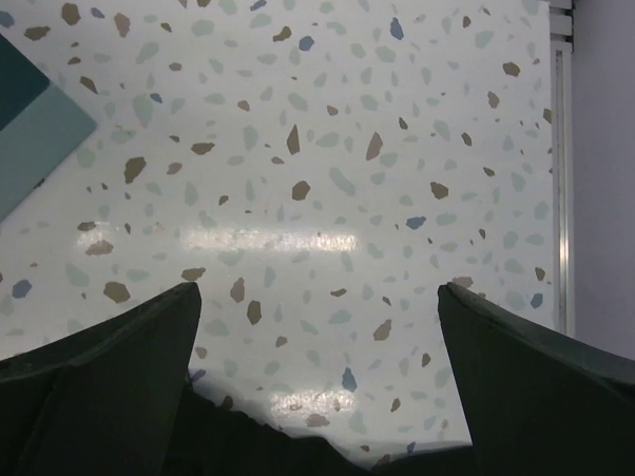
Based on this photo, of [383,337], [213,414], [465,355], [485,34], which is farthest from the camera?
[485,34]

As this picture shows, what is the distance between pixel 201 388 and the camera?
34.3cm

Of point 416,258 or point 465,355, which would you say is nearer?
point 465,355

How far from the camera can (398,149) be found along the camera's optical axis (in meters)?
0.38

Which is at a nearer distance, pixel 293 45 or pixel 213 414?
pixel 213 414

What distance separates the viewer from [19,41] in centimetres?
33.5

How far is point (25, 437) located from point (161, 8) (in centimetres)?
38.1

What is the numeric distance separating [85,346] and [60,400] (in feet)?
0.06

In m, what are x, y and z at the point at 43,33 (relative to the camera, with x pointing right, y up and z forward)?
(-0.224, 0.168, 0.338)

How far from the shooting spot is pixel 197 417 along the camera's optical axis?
12.94 inches

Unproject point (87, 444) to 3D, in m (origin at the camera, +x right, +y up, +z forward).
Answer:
(-0.044, -0.040, 0.079)

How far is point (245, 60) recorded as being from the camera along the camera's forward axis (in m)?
0.36

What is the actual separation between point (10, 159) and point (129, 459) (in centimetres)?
26.4

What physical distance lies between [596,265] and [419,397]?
0.23 meters

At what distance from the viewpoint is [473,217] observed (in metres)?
0.39

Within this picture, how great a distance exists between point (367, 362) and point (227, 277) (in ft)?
0.47

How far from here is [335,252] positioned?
0.37 meters

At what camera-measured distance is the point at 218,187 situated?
35.5cm

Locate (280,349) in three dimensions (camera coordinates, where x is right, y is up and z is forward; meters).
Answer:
(-0.032, -0.096, 0.357)

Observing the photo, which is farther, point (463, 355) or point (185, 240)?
point (185, 240)

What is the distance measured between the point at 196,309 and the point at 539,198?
37.6 cm

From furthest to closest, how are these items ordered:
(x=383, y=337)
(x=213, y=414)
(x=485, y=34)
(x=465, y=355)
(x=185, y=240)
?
(x=485, y=34), (x=383, y=337), (x=185, y=240), (x=213, y=414), (x=465, y=355)

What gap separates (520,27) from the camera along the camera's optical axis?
1.359 ft
